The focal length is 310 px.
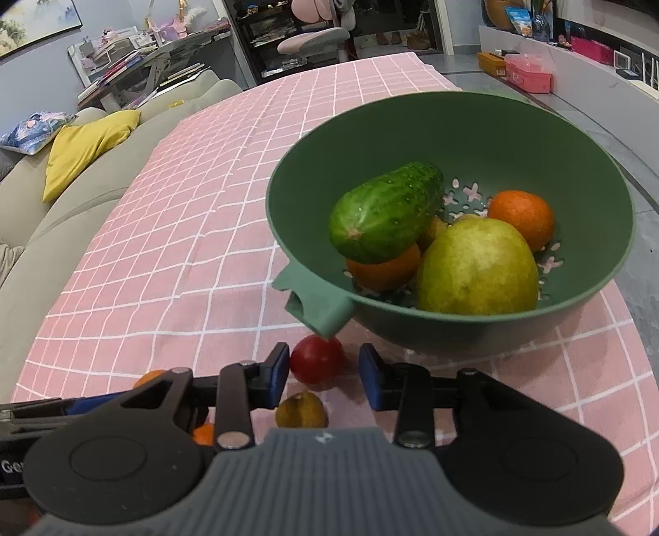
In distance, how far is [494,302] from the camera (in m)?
0.105

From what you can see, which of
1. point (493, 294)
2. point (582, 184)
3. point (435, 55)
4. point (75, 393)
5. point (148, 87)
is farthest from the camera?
point (435, 55)

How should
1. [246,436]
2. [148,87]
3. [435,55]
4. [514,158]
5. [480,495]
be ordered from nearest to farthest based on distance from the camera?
[480,495] → [246,436] → [514,158] → [148,87] → [435,55]

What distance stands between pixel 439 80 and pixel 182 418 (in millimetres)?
582

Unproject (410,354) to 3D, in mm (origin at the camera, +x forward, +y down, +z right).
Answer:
(160, 41, 45)

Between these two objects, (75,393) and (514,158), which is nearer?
(514,158)

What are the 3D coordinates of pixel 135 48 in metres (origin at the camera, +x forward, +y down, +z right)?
(1.316, -1.531, -1.269)

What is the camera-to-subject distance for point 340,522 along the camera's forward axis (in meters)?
0.035

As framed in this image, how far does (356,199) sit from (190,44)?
2054mm

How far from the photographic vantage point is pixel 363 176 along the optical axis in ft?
0.720

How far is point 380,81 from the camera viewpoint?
1.594ft

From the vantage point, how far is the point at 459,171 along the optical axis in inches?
8.55

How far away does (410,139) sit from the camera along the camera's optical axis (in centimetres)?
21.2

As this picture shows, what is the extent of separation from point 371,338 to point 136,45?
2.340m

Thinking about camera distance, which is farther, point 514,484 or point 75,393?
point 75,393

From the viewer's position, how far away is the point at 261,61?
83.47 inches

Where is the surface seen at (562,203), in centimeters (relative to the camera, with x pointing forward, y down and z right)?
(15.2, -4.9, 15.2)

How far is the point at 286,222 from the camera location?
155 mm

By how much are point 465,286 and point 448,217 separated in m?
0.121

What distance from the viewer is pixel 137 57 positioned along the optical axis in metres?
1.029

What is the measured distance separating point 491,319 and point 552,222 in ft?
0.419

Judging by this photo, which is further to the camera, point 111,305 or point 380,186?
point 111,305

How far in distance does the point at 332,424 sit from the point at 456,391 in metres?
0.084
